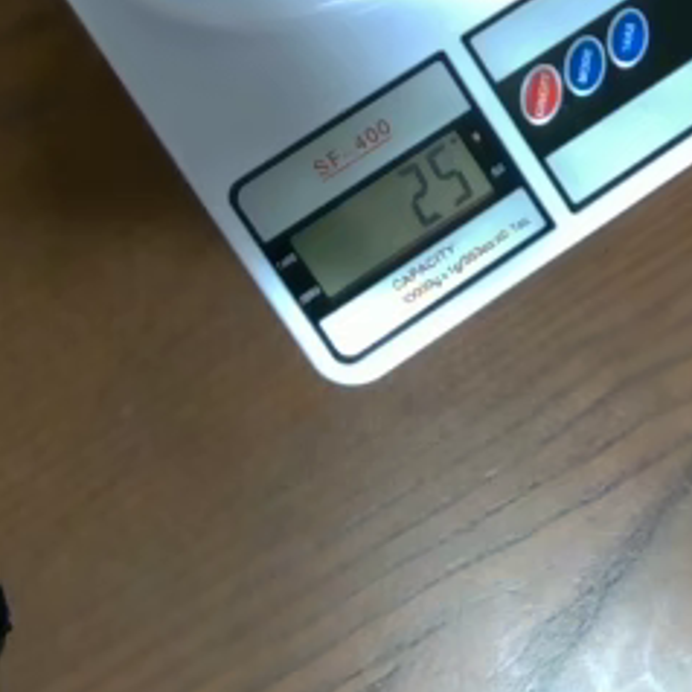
Would denying that the display is to the left of the blue MODE button near column 585, row 65 be a mistake?
Answer:
yes
If you slide a sheet of paper down over the printed photo from its top edge, which of the blue MODE button near column 585, row 65 or the display gets hidden first?
Answer:
the blue MODE button
Were the blue MODE button near column 585, row 65 and the display swapped, would the camera then see the blue MODE button near column 585, row 65 to the left or right of the display?
Answer:
left
Sweeping a ruler's edge bottom-to-top across the picture, which object does it meet first, the display or the blue MODE button near column 585, row 65?
Answer:
the display
